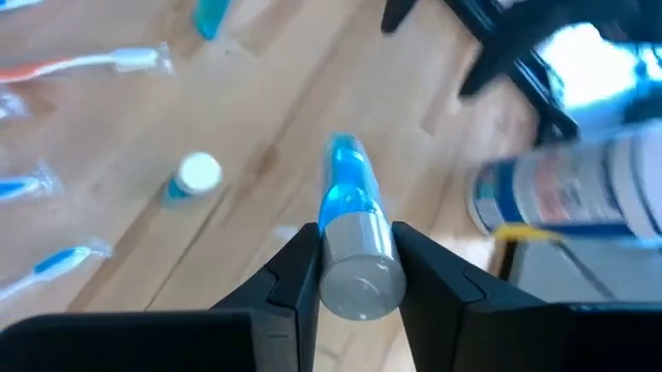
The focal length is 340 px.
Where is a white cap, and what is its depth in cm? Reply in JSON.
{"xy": [199, 179], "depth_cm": 19.8}
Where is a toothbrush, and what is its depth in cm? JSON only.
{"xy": [129, 58], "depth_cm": 26.6}
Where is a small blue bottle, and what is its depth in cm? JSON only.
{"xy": [212, 16], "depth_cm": 29.8}
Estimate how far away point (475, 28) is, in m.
0.494
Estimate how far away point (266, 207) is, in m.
0.310
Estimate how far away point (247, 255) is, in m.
0.295
